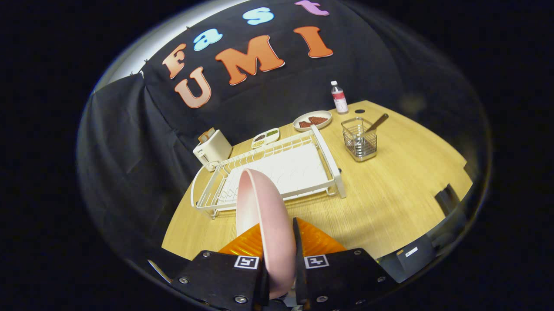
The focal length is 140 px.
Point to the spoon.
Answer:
(375, 124)

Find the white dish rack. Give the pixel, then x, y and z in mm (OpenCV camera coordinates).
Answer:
[277,169], at (1, 53, 480)

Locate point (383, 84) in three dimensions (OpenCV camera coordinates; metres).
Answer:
(0.676, -0.542, 0.604)

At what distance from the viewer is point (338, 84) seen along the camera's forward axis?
0.68 m

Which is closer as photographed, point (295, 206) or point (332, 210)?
point (332, 210)

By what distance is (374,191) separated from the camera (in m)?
0.24

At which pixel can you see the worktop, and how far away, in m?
(390, 190), 0.216 m

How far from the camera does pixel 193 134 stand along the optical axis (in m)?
0.95

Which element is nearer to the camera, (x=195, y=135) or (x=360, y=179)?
(x=360, y=179)

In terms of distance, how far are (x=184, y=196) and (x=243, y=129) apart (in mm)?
610

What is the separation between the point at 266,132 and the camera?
2.875 ft

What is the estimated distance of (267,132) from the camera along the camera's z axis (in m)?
0.85

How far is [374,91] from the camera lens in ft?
2.16

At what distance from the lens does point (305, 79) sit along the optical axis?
69.0 centimetres

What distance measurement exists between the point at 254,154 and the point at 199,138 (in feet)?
1.01

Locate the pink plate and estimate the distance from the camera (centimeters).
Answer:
[264,216], 9.4 centimeters

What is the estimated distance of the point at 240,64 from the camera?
2.120 ft

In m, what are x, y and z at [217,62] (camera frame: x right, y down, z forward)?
(-0.367, -0.654, 0.630)

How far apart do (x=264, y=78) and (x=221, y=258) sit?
86.5 centimetres

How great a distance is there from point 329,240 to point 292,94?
0.82 metres

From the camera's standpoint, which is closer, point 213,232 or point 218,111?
point 213,232
